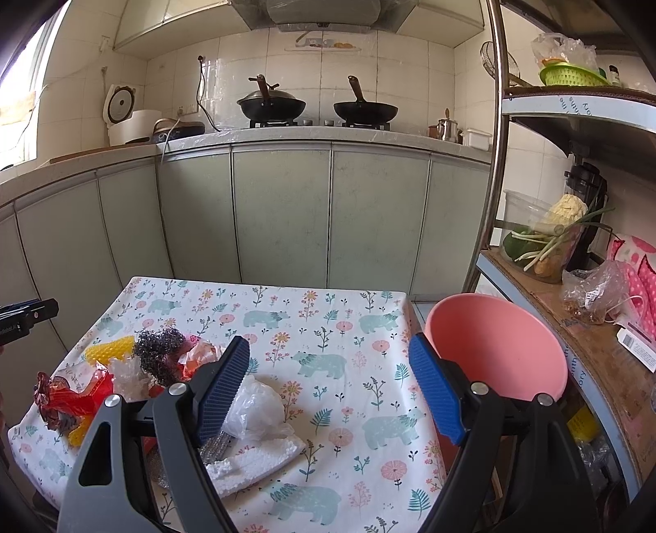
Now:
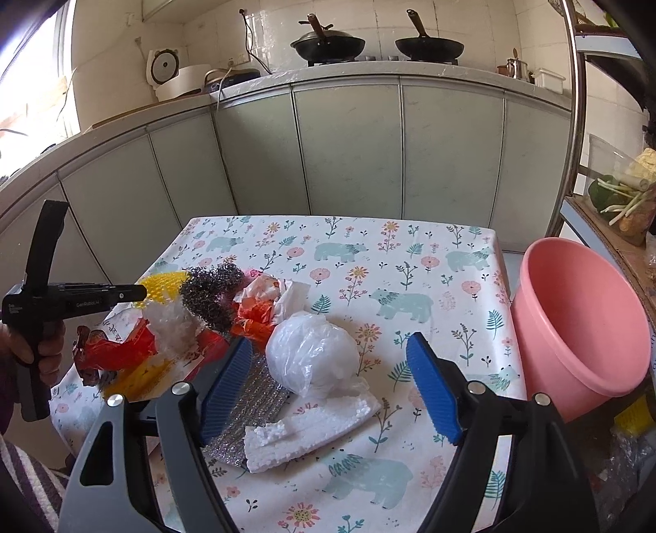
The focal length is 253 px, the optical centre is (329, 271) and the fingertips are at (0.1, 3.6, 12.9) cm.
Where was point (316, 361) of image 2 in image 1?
[249, 411]
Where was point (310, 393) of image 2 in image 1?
[247, 436]
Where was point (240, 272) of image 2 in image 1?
[182, 337]
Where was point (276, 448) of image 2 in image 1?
[225, 480]
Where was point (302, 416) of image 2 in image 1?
[243, 455]
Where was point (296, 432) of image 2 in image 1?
[240, 468]
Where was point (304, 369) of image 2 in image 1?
[241, 417]
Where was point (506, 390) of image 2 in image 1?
[414, 427]
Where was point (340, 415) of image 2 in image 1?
[273, 453]
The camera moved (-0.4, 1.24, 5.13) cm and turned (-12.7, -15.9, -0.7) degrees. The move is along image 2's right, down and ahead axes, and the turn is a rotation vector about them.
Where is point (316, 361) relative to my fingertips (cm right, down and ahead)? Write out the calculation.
Match in image 1: (249, 411)
Lens distortion: too large to triangulate
Depth by eye ≈ 15.5 cm
Right of the camera ≈ -0.8 cm
Down from the camera ≈ 5.8 cm
Offset = (right, down, depth) − fingertips = (-0.8, 5.8, 15.5) − (0.1, 3.6, 12.9) = (-0.9, 2.2, 2.6) cm
Would the fingertips close on that exact spot? no
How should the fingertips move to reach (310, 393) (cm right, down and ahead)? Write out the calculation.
Match in image 1: (247, 436)
Lens distortion: too large to triangulate
Depth by eye ≈ 15.4 cm
Right of the camera ≈ -1.3 cm
Down from the camera ≈ 8.1 cm
Offset = (right, down, depth) − fingertips = (-1.3, 8.1, 15.4) − (0.1, 3.6, 12.9) = (-1.4, 4.5, 2.5) cm
Would the fingertips close on that exact spot? no
